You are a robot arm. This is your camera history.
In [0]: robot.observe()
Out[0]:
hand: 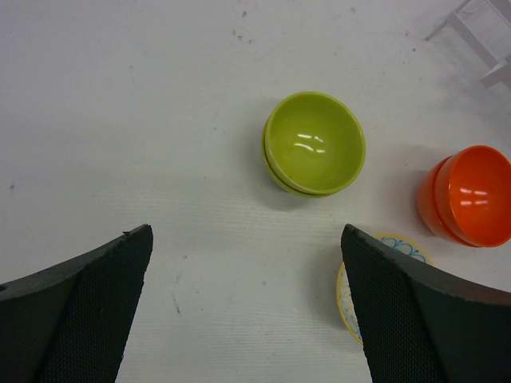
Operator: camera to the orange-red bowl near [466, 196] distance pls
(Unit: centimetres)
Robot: Close to 38.2 cm.
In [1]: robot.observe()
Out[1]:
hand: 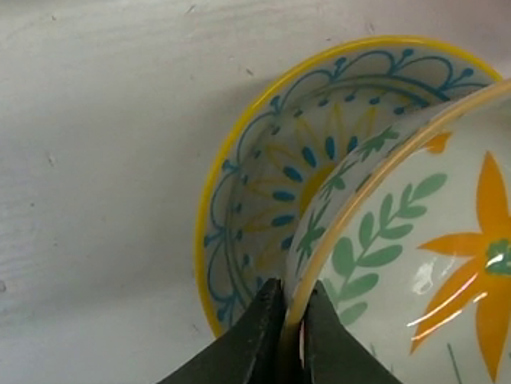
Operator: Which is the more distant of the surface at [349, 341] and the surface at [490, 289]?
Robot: The surface at [490, 289] lies farther out.
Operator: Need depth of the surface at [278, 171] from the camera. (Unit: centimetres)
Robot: Around 19.6 cm.
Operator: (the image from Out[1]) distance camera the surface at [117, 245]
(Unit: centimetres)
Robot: 20.4 cm, roughly.
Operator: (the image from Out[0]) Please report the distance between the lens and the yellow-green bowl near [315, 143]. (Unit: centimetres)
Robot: 37.3 cm or so.
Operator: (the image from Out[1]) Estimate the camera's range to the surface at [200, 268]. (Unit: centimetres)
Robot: Estimated at 17.2 cm.
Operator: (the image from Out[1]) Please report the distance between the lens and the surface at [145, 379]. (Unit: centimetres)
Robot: Around 21.6 cm.
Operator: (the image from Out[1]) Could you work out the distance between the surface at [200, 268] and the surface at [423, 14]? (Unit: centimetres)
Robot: Best guess: 13.0 cm.
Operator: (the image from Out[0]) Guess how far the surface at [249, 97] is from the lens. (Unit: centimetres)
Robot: It's roughly 39.0 cm from the lens.
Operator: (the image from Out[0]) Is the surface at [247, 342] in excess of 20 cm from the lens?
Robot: yep
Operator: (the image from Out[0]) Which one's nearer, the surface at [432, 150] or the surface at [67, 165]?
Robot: The surface at [67, 165] is closest.
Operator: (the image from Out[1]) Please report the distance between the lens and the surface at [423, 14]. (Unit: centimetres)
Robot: I'd say 21.5 cm.
